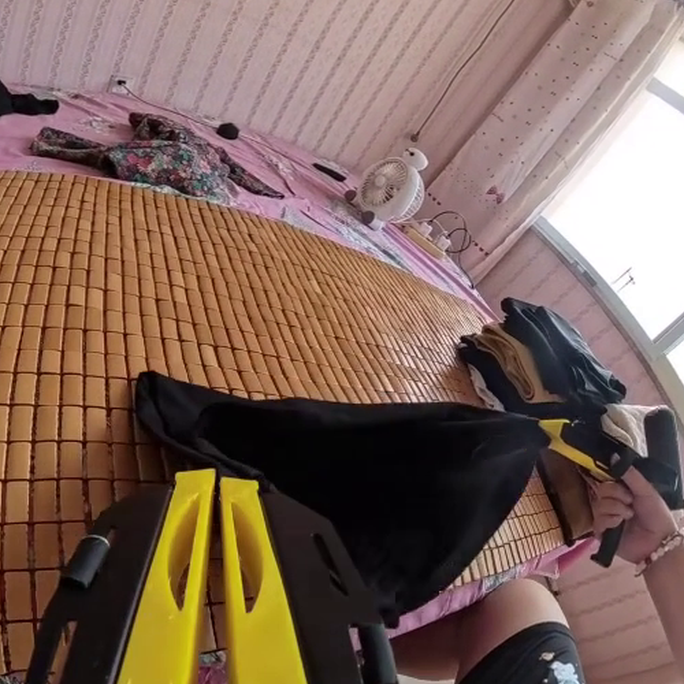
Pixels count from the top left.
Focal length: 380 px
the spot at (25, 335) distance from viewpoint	34 cm
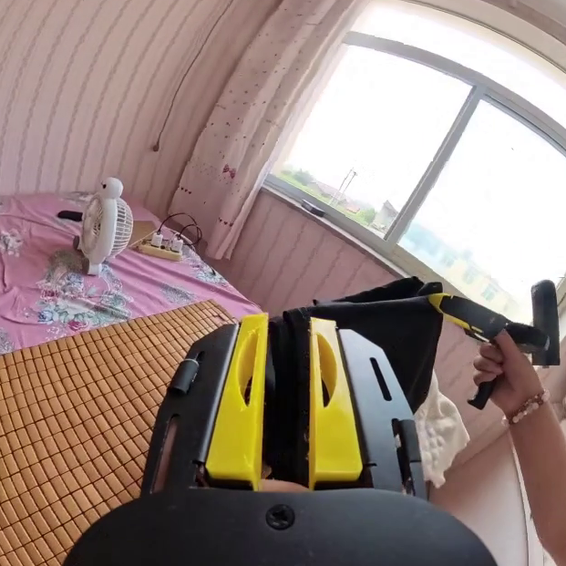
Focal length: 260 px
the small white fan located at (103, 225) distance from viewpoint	73 cm
